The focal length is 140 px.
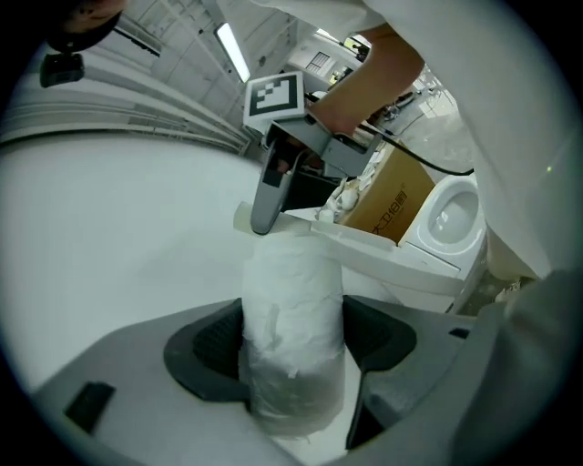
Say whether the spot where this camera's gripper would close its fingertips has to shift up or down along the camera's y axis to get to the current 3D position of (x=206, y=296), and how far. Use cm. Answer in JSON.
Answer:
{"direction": "down", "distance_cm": 7.2}

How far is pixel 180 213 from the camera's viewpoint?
1.155ft

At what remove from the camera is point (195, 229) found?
34.0 cm

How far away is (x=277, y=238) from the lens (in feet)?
0.28

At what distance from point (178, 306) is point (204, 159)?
1286 mm

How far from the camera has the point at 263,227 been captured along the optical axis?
148 mm

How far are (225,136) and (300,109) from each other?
2.78 meters

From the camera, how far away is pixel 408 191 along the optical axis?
0.79 meters

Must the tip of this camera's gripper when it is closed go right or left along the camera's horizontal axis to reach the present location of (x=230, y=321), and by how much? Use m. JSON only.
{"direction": "left", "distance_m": 0.041}

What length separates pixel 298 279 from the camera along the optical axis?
0.227ft

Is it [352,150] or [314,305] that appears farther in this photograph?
[352,150]

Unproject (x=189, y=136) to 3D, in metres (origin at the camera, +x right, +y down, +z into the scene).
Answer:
(-1.306, -1.187, 1.291)

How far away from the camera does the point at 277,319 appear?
0.06 metres

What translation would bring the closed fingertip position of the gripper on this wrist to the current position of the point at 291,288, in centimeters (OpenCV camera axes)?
(-0.9, -2.3, -4.2)

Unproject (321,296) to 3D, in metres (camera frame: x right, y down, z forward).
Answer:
(0.015, 0.035, 0.068)

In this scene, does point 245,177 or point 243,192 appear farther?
point 245,177

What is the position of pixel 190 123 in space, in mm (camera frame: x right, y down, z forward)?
(-1282, -1348, 1215)

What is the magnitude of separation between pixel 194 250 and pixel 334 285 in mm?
335

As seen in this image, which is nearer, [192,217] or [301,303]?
[301,303]

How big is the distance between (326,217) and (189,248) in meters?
0.81

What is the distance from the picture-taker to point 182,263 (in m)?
0.24

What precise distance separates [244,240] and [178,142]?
165.0cm

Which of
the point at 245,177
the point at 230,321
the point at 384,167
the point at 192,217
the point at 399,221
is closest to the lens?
the point at 230,321

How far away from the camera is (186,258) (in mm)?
254

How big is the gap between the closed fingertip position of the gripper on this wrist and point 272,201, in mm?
91

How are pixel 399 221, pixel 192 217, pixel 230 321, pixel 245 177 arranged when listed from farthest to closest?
pixel 245 177 → pixel 399 221 → pixel 192 217 → pixel 230 321

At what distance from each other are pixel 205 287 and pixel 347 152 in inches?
12.55
